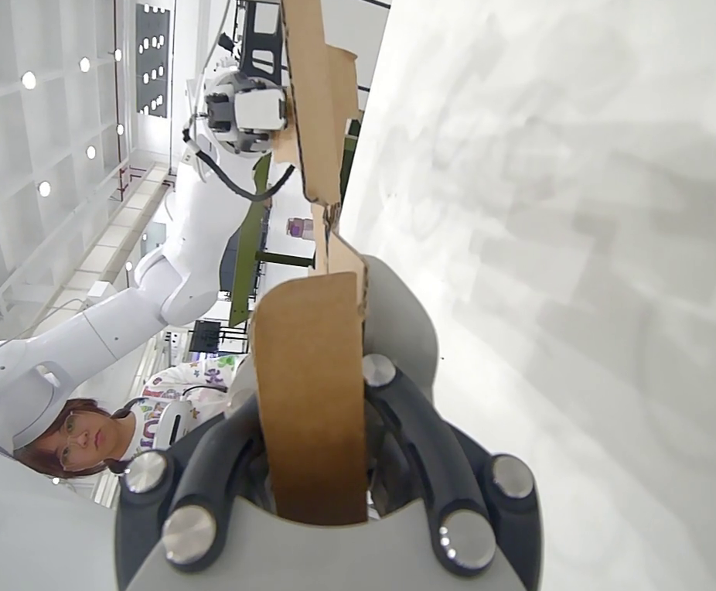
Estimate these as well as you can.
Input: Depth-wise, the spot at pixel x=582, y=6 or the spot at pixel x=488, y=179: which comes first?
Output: The spot at pixel x=582, y=6 is the nearer one.
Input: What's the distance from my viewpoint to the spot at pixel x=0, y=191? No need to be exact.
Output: It's about 3876 mm away.
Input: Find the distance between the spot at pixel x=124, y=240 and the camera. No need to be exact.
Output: About 5296 mm.
